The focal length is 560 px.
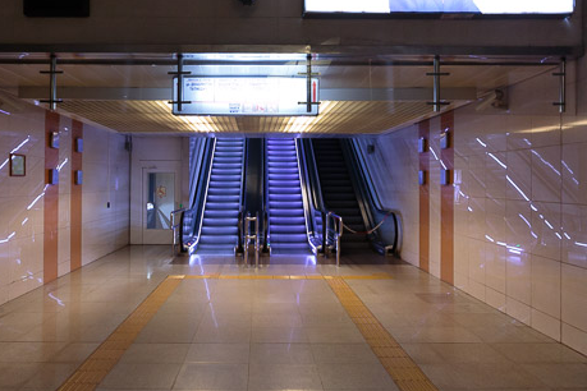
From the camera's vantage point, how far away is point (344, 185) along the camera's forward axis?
12.8 metres

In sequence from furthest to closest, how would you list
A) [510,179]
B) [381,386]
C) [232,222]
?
1. [232,222]
2. [510,179]
3. [381,386]

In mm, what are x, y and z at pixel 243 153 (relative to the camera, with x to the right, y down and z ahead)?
(-1243, -1045, 13570)

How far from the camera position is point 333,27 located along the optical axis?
4.52m

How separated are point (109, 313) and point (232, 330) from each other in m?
1.45

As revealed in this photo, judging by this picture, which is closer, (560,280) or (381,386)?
(381,386)

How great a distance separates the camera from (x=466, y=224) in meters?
7.36

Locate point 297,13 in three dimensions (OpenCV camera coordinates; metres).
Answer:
(0.03, -1.51, 4.48)

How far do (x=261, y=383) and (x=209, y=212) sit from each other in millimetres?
8478

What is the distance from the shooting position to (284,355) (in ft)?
15.2

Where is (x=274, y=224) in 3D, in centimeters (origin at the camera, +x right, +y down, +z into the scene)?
(-43, 58, 1201)

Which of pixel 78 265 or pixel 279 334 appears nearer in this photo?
pixel 279 334

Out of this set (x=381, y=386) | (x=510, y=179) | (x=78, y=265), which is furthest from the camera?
(x=78, y=265)

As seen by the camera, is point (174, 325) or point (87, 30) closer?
point (87, 30)

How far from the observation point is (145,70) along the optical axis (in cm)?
532

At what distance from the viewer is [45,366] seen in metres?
4.26

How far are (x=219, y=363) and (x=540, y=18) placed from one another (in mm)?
3799

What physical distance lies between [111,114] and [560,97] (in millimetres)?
5433

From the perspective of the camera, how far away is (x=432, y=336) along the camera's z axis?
5.30m

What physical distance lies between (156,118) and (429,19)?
4558 millimetres

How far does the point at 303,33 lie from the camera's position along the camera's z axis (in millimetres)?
4503

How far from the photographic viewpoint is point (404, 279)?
8237 millimetres

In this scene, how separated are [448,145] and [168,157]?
6235mm
